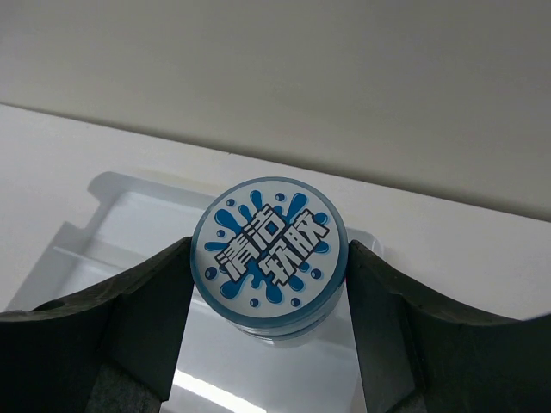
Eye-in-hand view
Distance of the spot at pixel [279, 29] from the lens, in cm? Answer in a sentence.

The z-distance from the camera to the spot at pixel [279, 29] is 19.9 centimetres.

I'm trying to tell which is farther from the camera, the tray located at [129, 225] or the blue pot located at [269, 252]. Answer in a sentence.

Depth comparison of the tray located at [129, 225] and the blue pot located at [269, 252]: the farther is the tray.

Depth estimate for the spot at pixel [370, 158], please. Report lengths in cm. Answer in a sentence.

The z-distance from the camera to the spot at pixel [370, 158] is 28.2 centimetres.

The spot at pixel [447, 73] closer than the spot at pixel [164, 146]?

yep

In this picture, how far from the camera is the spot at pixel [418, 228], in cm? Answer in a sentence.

In camera coordinates, the spot at pixel [418, 228] has a depth of 27.3 centimetres.

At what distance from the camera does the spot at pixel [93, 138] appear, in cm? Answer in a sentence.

The distance between the lens and the spot at pixel [93, 138] is 38.1 centimetres.

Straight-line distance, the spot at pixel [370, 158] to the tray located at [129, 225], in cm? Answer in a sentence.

In the real scene, the spot at pixel [370, 158] and the tray located at [129, 225] are separated by 22.7 centimetres, point to point.

